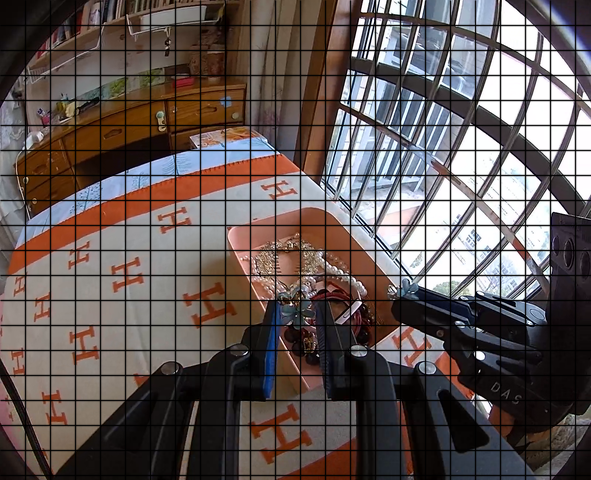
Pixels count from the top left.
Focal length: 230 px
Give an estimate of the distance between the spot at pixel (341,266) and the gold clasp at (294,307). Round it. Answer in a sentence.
The 3D distance between the spot at pixel (341,266) and the gold clasp at (294,307) comes to 6 inches.
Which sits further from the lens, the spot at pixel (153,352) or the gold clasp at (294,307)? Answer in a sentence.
Comparing how far the gold clasp at (294,307) and the spot at pixel (153,352) are from the camera, the farther is the spot at pixel (153,352).
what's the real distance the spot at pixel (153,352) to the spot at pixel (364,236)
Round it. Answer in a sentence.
The segment joining the spot at pixel (153,352) and the spot at pixel (364,236) has a length of 12 inches.
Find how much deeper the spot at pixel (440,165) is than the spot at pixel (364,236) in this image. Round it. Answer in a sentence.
The depth gap between the spot at pixel (364,236) and the farther spot at pixel (440,165) is 5 inches.
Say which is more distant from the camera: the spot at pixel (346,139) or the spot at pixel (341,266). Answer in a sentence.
Comparing the spot at pixel (341,266) and the spot at pixel (346,139), the more distant object is the spot at pixel (346,139).
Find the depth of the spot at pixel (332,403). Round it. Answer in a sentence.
The distance between the lens and the spot at pixel (332,403) is 7 inches.
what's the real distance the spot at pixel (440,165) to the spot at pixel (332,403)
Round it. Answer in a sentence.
Taking depth into account, the spot at pixel (440,165) and the spot at pixel (332,403) are 22 inches apart.
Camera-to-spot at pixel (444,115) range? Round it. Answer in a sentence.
The distance from the camera to the spot at pixel (444,115) is 16 inches.
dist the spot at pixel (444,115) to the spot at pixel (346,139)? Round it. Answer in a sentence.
In the real scene, the spot at pixel (444,115) and the spot at pixel (346,139) are separated by 19 inches, point to point.
